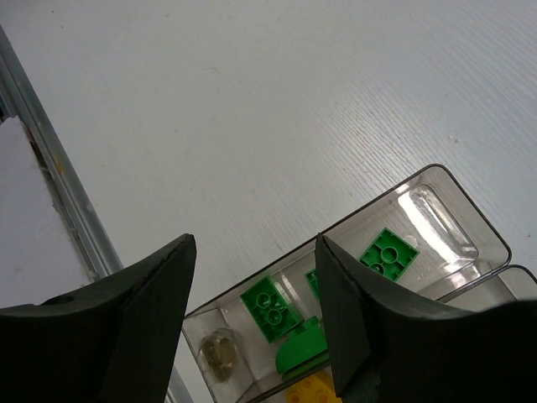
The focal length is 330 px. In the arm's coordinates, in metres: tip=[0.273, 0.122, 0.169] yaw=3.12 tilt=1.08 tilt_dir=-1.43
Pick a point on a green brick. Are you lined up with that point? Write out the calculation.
Green brick: pixel (388, 255)
Going straight down, the gripper lands at: (303, 251)
Offset right in the picture ≈ 0.066 m
Offset up in the picture ≈ -0.003 m
Picture right, in the arm's axes = (cos(yaw), sin(yaw)) = (cos(3.12), sin(3.12)) = (-1.000, 0.022)
Picture up, in the arm's axes = (-sin(yaw), cos(yaw)) = (-0.022, -1.000)
Move = offset right × picture right + offset up × picture up = 0.066 × (-1.000, 0.022) + (-0.003) × (-0.022, -1.000) = (-0.066, 0.004) m
New position = tip + move = (0.273, 0.122) + (-0.066, 0.004) = (0.207, 0.126) m
Length of the move = √((-0.066)² + 0.004²) = 0.066 m
Lined up (within 0.02 m)? 0.066 ≥ 0.02, so no
